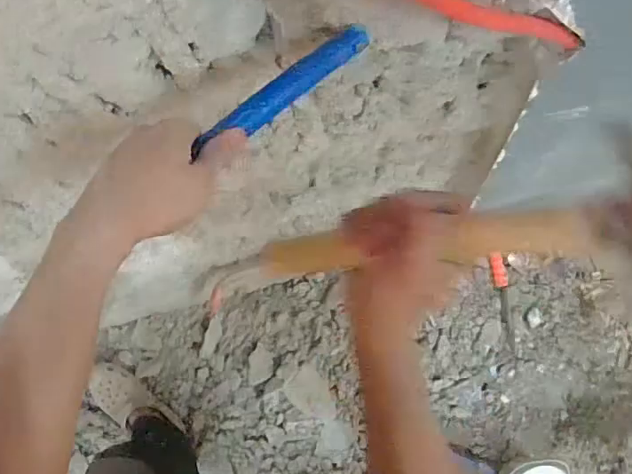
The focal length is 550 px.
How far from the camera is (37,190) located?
631mm

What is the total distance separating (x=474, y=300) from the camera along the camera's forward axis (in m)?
1.345

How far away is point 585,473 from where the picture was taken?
1.248 m

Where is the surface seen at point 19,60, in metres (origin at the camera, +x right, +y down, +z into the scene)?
(-0.245, -0.164, 0.402)

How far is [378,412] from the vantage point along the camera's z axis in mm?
374

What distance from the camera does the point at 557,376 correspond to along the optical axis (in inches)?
51.01

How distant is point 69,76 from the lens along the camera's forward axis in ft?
1.476

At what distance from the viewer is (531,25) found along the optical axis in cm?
51.0

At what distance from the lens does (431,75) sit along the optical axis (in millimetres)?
644

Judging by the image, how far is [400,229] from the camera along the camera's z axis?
1.258 ft

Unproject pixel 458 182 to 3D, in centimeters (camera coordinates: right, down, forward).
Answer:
(26.7, -10.9, 100.2)
